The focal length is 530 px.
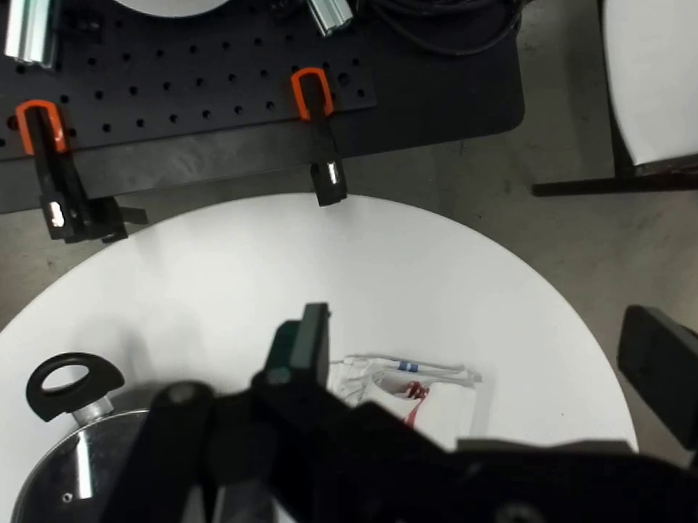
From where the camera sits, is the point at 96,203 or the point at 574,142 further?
the point at 574,142

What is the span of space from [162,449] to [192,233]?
0.551 m

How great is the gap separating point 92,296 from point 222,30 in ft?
1.129

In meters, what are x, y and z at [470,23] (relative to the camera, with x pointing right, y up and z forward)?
(0.106, 0.208, 0.462)

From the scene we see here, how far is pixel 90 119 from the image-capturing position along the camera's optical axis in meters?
0.429

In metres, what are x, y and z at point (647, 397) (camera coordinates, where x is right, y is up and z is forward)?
(0.082, -0.037, 0.142)

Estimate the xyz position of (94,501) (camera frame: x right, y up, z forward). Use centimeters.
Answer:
(-28.1, -26.6, 60.4)

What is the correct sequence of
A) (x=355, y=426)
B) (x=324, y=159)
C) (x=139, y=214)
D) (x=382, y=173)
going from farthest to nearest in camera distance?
(x=382, y=173)
(x=139, y=214)
(x=324, y=159)
(x=355, y=426)

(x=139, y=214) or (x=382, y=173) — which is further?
(x=382, y=173)

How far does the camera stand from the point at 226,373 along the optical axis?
640mm

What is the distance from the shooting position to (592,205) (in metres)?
1.450

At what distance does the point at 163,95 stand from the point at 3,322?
119.5cm

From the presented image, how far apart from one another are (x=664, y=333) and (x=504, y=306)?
0.538m

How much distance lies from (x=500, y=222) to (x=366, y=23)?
1055 mm

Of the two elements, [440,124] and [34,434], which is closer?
[440,124]

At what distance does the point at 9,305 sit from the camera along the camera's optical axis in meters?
1.356

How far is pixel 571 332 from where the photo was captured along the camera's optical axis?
0.671 m

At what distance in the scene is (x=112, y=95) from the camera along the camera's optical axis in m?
0.429

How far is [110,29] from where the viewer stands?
42.5 centimetres

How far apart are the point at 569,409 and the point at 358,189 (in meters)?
0.828

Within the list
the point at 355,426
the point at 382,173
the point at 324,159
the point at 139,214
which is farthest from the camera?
the point at 382,173

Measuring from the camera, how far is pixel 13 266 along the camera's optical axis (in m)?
1.344

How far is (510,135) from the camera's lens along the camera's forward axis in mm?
1405
